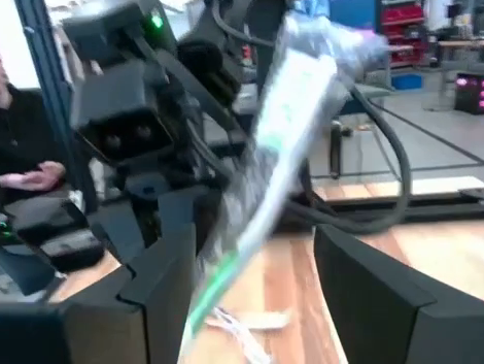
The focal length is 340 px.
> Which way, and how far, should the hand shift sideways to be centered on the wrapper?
2.0 cm right.
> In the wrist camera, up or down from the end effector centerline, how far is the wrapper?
5.6 cm up.
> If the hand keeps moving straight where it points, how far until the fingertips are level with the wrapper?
~1.4 cm.
